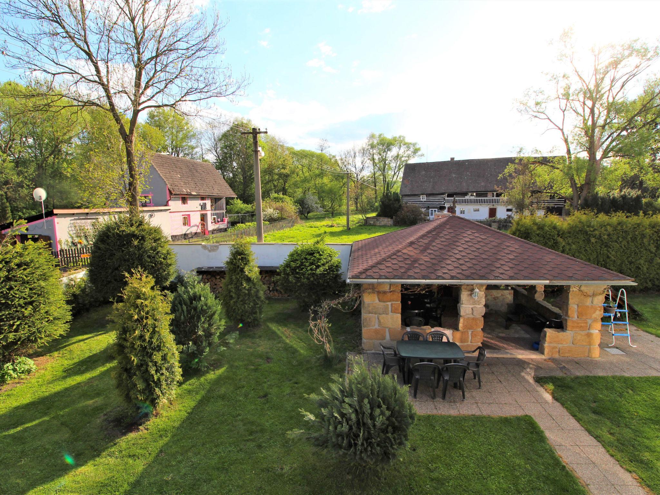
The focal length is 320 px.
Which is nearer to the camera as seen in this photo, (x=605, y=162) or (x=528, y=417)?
(x=528, y=417)

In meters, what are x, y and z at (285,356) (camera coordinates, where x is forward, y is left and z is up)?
(8.88, 1.24, -3.01)

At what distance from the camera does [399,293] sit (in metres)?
7.88

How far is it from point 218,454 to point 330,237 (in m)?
21.2

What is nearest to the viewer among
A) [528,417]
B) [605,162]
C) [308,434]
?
[308,434]

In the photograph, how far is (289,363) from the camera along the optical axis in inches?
334

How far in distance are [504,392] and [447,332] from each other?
5.72 feet

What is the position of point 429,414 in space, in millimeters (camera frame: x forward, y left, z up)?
(5852, -1811, -3059)

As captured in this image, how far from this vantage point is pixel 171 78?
44.9 ft

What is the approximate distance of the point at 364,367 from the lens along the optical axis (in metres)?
4.48

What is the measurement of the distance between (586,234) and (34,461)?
17312mm

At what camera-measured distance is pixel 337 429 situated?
13.1 ft

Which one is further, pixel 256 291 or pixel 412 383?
pixel 256 291

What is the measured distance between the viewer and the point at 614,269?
12812mm

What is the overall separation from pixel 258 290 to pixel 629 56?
76.3 ft

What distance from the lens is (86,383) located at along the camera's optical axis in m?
7.86

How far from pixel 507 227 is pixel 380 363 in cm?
2726

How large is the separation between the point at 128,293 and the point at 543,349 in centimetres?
937

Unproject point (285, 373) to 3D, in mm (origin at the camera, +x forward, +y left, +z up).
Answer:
(7938, 1098, -3135)

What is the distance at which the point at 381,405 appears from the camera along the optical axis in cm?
425

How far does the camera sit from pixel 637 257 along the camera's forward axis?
12719mm

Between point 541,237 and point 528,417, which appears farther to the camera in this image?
point 541,237

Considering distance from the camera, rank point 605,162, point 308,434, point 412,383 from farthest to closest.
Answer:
point 605,162 → point 412,383 → point 308,434
